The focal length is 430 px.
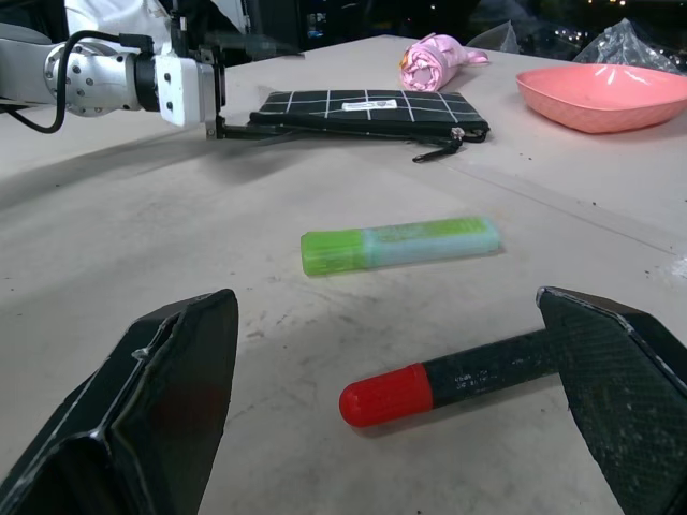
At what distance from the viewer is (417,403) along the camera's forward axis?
15.4 cm

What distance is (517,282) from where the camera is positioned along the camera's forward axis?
22.1cm

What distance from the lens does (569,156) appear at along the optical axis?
34.8 centimetres

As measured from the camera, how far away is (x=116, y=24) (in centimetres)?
91.7

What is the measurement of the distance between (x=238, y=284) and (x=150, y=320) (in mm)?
161

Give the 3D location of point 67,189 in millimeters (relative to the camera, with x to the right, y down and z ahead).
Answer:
(-229, -59, 350)

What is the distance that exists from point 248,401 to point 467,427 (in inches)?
3.36

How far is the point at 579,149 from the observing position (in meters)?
0.36

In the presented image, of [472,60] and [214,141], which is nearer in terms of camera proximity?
[214,141]

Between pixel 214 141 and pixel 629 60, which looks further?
pixel 629 60

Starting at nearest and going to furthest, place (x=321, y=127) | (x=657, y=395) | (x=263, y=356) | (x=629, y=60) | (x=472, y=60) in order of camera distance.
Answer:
(x=657, y=395) < (x=263, y=356) < (x=321, y=127) < (x=472, y=60) < (x=629, y=60)

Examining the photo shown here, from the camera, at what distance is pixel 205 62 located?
0.31 metres

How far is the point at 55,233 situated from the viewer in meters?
0.29

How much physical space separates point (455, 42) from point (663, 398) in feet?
1.84

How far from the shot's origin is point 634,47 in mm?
828

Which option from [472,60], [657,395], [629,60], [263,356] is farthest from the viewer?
[629,60]

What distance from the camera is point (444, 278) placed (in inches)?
8.97

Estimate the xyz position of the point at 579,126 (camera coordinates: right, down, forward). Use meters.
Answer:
(0.218, -0.122, 0.381)

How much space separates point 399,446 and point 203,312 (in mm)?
104

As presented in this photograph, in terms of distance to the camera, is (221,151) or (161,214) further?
(221,151)

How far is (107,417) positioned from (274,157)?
340 millimetres

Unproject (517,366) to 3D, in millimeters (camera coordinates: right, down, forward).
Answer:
(68, 41, 161)

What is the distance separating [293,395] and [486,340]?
0.09 m
